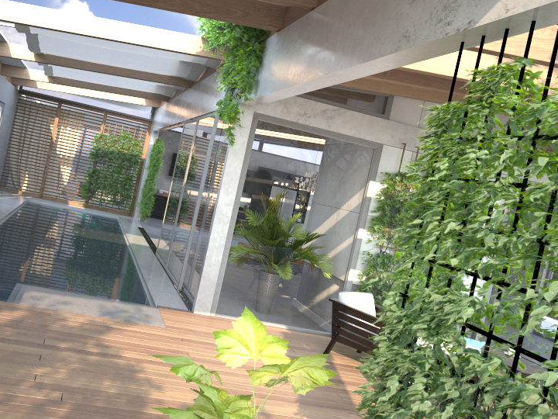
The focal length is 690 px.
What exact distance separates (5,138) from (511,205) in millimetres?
18915

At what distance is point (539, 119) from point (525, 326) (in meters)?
0.86

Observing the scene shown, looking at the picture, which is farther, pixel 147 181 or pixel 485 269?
pixel 147 181

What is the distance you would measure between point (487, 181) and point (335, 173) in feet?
19.8

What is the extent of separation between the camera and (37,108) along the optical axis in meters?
21.2

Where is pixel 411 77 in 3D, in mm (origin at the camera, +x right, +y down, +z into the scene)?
(1481, -1476, 7722)

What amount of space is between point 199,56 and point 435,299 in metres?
7.33

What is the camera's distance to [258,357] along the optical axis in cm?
127

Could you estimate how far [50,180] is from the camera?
845 inches

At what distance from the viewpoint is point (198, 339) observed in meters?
7.35

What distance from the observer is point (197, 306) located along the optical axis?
869cm

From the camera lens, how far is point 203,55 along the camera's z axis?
31.9 ft

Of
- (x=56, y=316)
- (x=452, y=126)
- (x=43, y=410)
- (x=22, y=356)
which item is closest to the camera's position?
(x=452, y=126)

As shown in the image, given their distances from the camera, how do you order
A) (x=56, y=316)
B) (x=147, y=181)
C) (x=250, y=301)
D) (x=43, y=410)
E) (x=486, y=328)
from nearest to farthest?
(x=486, y=328), (x=43, y=410), (x=56, y=316), (x=250, y=301), (x=147, y=181)

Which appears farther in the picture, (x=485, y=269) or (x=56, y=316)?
(x=56, y=316)

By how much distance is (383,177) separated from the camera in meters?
9.26

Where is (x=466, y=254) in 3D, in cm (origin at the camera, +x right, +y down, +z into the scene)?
(84, 20, 311)

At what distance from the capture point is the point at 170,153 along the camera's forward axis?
2352 centimetres

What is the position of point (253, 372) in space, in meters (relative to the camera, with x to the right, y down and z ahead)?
(-0.04, 0.28, 1.16)

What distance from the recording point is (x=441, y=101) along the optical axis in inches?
347

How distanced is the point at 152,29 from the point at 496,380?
7.89 metres

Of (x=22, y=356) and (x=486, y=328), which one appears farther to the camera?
(x=22, y=356)

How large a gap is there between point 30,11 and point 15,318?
15.0 feet
